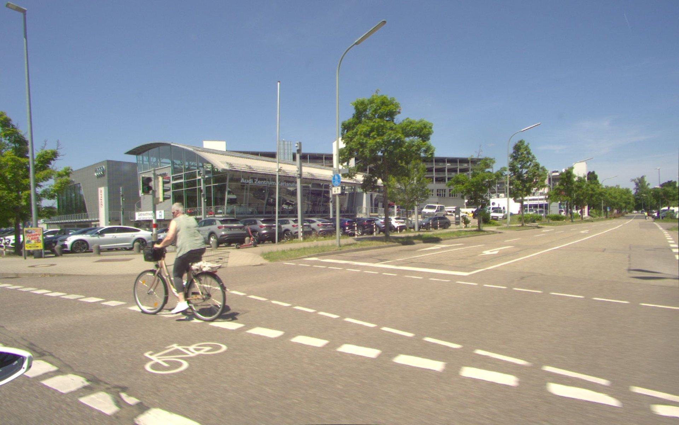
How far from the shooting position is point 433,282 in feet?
27.2

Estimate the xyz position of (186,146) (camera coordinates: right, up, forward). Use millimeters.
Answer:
(-17500, 7901, 39624)

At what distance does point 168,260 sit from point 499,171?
26828 millimetres

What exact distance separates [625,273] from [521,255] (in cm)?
456

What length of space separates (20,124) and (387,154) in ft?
60.5

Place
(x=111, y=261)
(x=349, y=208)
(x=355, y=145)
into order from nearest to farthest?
(x=111, y=261) < (x=355, y=145) < (x=349, y=208)

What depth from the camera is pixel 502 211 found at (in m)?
51.7

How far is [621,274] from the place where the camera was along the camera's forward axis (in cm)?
919

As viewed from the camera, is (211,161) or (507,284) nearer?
(507,284)

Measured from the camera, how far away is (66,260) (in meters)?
13.4

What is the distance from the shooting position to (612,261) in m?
11.9

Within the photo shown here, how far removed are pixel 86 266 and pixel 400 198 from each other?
76.1ft

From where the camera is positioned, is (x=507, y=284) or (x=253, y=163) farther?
(x=253, y=163)

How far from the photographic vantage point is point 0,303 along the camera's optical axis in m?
6.63

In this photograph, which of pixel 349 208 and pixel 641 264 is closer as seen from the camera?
pixel 641 264

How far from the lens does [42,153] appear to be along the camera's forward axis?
57.8 ft

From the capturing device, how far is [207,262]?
16.5ft

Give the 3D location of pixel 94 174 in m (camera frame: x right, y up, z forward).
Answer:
(-43.17, 7.48, 60.99)

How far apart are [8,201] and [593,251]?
2617cm

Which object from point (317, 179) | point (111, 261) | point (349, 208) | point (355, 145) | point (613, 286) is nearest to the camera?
point (613, 286)

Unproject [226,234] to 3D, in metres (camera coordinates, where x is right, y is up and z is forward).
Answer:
(-6.01, -0.78, 18.42)

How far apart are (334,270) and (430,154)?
386 inches

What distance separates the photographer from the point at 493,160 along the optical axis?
28248mm
